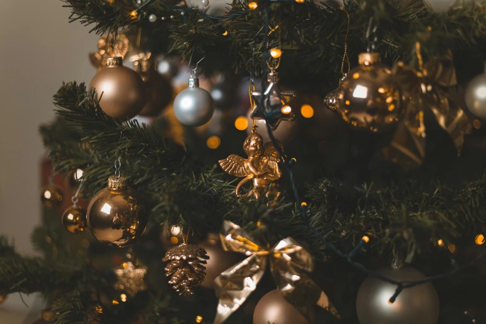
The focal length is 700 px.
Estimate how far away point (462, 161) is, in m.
0.737
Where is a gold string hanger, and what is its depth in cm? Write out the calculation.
Location: (346, 45)
Opposite edges: (343, 77), (345, 7)
Span in pixels = sqrt((345 - 343)^2 + (77 - 7)^2) = 70 px
Real span ≈ 6.8 cm
Distance from the camera = focal length * real span / span in pixels = 700 * 6.8 / 70 = 68.0 cm
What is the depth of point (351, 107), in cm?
57.1
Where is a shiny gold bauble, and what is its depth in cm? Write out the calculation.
Location: (370, 95)
Opposite edges: (365, 53), (373, 131)
Span in pixels = sqrt((373 - 365)^2 + (131 - 53)^2) = 78 px
Real span ≈ 6.4 cm
Distance from the camera = focal length * real span / span in pixels = 700 * 6.4 / 78 = 57.4 cm
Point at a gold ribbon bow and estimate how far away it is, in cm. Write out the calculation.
Location: (416, 105)
Opposite edges: (411, 168), (449, 53)
Span in pixels = sqrt((449 - 411)^2 + (168 - 53)^2) = 121 px
Real span ≈ 9.8 cm
Distance from the camera = focal length * real span / span in pixels = 700 * 9.8 / 121 = 56.7 cm
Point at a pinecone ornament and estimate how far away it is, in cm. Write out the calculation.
Location: (185, 267)
Opposite edges: (183, 294), (188, 244)
Span in pixels = sqrt((188 - 183)^2 + (294 - 244)^2) = 50 px
Real span ≈ 4.8 cm
Distance from the camera = focal length * real span / span in pixels = 700 * 4.8 / 50 = 67.2 cm
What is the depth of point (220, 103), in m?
0.758
